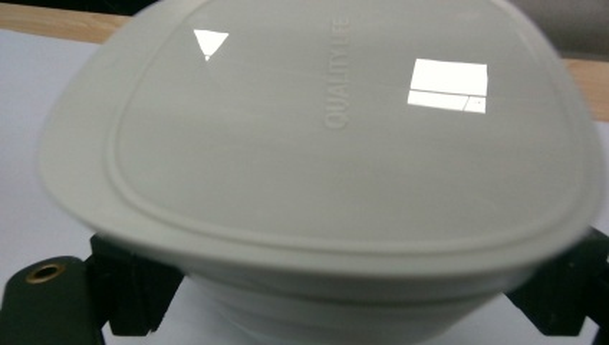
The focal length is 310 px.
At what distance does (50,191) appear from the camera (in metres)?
0.194

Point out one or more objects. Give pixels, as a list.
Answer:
- pale grey lidded container (323, 166)

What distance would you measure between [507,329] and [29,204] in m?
0.263

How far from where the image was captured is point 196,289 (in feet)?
0.490

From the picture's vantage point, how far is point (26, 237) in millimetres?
175

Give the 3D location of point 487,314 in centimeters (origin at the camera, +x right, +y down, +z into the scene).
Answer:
(7.9, 6.1, 13.2)

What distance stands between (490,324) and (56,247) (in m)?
0.218

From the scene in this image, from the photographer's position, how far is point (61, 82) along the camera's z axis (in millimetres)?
267

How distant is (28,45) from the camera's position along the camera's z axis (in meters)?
0.310

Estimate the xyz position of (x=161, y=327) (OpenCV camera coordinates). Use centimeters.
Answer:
(-6.5, 7.0, 14.1)

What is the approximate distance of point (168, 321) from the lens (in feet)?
0.465

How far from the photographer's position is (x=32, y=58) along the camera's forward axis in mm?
294

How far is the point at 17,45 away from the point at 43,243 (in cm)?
26.0

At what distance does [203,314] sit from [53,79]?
0.260 m

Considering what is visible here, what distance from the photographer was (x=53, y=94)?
0.258 metres
